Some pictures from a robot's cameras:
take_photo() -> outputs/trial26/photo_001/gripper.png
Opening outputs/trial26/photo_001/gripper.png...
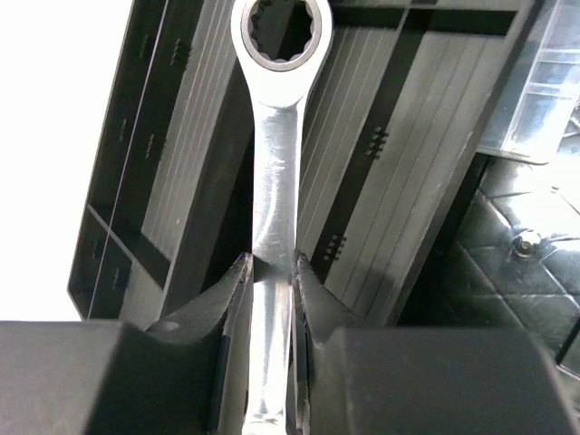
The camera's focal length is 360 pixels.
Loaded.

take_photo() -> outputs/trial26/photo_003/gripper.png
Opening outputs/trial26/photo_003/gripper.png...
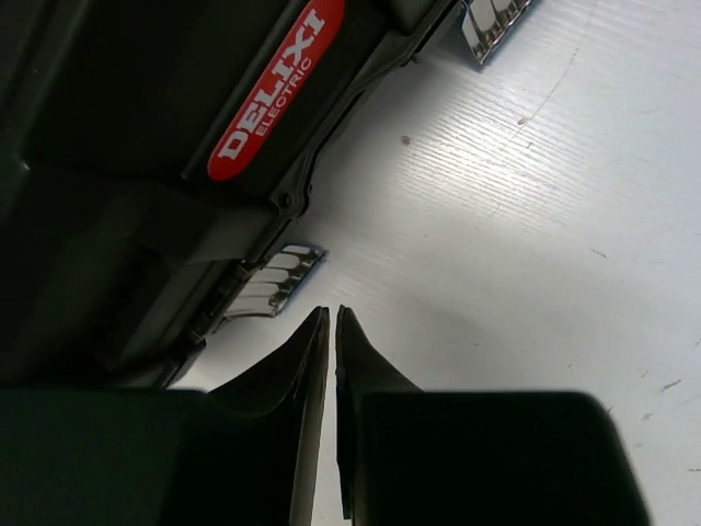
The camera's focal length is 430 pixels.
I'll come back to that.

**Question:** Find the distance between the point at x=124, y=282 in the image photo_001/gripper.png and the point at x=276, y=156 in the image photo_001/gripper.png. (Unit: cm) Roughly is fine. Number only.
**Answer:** 22

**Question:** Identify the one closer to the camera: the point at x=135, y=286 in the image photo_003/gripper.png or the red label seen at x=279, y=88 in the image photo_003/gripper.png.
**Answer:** red label seen at x=279, y=88 in the image photo_003/gripper.png

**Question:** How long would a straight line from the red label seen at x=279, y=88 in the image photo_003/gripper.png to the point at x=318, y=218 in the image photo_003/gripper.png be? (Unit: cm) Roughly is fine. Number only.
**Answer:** 16

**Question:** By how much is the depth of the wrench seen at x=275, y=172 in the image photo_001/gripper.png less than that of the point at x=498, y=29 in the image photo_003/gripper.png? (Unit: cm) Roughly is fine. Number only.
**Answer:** 12

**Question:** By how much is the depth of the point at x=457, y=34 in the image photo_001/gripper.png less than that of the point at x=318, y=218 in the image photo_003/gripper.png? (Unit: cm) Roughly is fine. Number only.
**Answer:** 12

